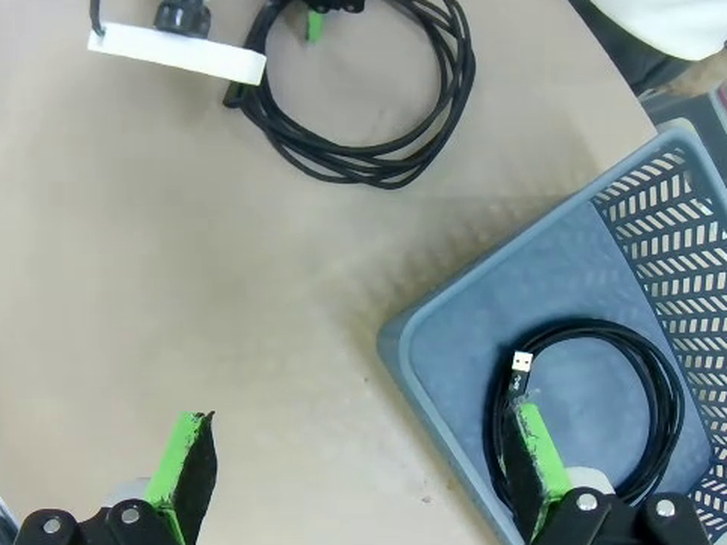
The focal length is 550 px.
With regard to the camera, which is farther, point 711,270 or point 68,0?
point 68,0

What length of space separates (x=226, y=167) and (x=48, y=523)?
0.990 ft

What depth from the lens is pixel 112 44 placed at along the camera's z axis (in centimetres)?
21.1

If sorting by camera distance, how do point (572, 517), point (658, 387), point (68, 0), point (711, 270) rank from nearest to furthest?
point (572, 517) → point (711, 270) → point (68, 0) → point (658, 387)

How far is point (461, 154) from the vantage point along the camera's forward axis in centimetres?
38.4

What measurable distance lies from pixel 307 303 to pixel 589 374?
0.714 ft

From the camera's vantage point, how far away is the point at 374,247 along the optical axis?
0.369 meters

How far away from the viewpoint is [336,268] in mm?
364

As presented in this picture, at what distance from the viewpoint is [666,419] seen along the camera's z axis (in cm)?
38.8

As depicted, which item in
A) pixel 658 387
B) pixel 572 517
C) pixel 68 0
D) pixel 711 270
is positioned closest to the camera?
pixel 572 517

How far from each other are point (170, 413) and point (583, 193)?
0.938ft

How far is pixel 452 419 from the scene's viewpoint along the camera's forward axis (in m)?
0.366

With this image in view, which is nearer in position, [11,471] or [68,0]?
[11,471]

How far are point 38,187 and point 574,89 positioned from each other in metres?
0.416

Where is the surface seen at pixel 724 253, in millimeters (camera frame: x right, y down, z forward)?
(232, -11, 297)

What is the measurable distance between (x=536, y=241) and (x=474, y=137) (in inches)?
3.48

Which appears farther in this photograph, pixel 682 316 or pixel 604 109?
pixel 604 109

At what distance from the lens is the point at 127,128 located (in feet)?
1.137

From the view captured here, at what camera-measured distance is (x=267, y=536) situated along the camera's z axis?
13.52 inches

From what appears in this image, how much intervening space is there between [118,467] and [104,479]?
0.047 ft

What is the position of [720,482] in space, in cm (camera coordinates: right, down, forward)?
(30.9, 18.2, 37.6)

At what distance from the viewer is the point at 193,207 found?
35.1cm

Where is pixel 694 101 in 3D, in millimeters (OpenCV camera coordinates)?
(773, -394, 1065)
